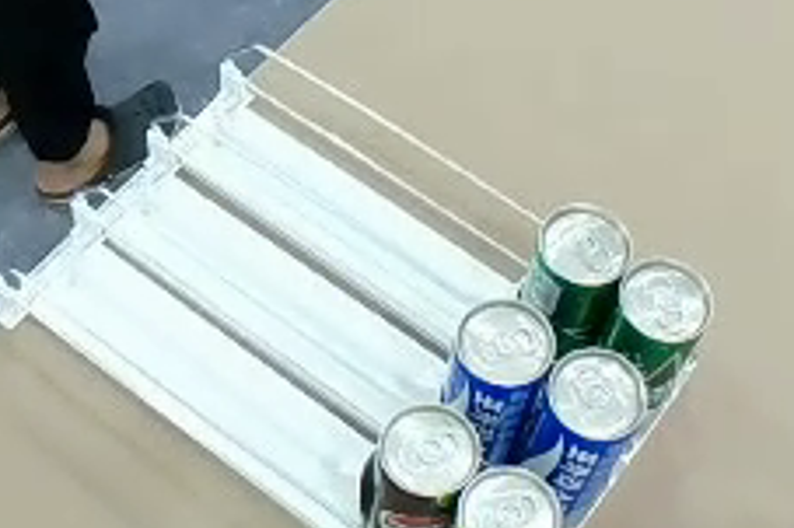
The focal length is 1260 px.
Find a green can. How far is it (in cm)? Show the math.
Location: (659, 326)
Edges: (633, 366), (683, 266)
Apparent span = sqrt((683 - 633)^2 + (366 - 266)^2) = 112 px
True span: about 6.1 cm
Distance from the camera = focal length * true span / apparent span = 1260 * 6.1 / 112 = 68.6 cm
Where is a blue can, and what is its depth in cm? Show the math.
Location: (505, 347)
Edges: (451, 363), (536, 395)
Apparent span = sqrt((536 - 451)^2 + (395 - 363)^2) = 91 px
True span: about 4.7 cm
Distance from the camera = focal length * true span / apparent span = 1260 * 4.7 / 91 = 65.1 cm
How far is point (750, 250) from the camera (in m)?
0.813
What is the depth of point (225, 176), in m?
0.849
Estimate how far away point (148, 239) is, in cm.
82.9
